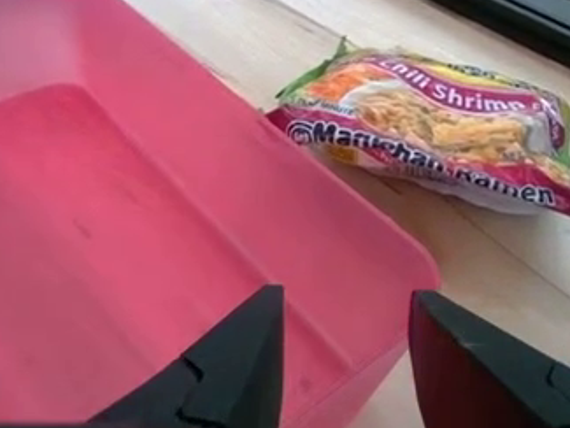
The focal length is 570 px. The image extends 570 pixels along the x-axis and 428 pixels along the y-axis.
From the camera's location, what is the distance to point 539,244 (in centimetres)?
26.2

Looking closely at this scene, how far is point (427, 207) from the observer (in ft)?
0.89

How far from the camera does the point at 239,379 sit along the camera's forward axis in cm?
6.8

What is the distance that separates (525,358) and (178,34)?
1.088 ft

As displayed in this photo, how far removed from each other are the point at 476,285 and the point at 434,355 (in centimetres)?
16.6

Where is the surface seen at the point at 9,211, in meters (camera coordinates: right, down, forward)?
(-0.119, -0.001, 0.249)

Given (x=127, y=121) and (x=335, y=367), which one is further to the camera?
(x=127, y=121)

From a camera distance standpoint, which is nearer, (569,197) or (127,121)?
(569,197)

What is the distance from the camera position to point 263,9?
0.39 metres

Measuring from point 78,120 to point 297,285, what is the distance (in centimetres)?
15.2

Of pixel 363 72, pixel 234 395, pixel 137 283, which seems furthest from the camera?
pixel 363 72

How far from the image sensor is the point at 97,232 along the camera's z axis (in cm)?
24.5

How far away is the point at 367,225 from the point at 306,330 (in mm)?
63

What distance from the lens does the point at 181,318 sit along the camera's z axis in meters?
0.22

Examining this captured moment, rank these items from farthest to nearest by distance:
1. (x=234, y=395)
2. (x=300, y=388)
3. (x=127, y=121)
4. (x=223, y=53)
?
(x=223, y=53)
(x=127, y=121)
(x=300, y=388)
(x=234, y=395)

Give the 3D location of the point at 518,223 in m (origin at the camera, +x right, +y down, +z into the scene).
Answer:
(0.111, 0.005, 0.269)

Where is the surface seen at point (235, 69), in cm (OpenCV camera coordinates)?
(-2.9, -8.6, 34.0)

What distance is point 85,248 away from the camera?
23.9 centimetres

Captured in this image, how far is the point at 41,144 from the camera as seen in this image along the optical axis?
279mm

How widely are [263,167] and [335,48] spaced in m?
0.19

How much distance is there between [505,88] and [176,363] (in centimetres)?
23.8

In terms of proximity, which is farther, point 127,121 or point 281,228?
point 127,121

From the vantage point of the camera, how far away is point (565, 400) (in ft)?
0.20
